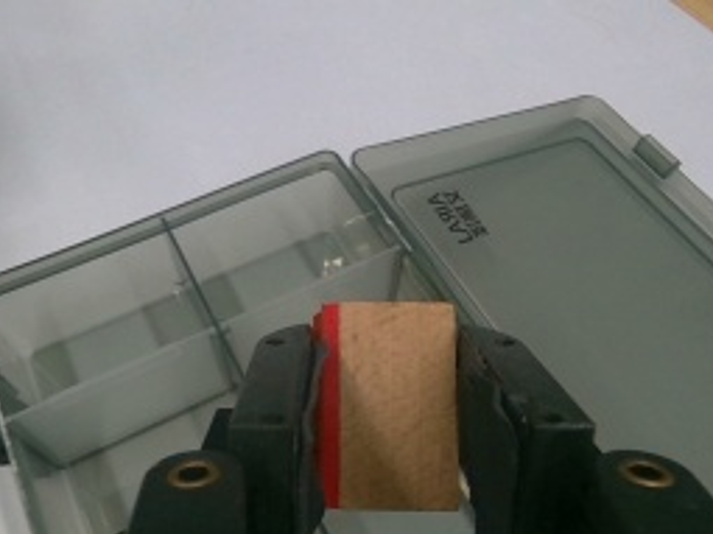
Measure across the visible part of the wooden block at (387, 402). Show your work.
Physical size ≈ 3.1 cm
Edges: (386, 302), (390, 506)
Size in the image = √((390 - 386)² + (506 - 302)²) = 204 px
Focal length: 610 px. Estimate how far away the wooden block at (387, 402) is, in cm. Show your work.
Depth = focal length × physical size / size in the image = 610 × 3.1 / 204 = 9.3 cm
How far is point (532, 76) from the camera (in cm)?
30.0
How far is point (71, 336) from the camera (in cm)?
22.1
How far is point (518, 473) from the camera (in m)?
0.073
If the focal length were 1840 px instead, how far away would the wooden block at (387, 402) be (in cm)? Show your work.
Depth = focal length × physical size / size in the image = 1840 × 3.1 / 204 = 28.0 cm
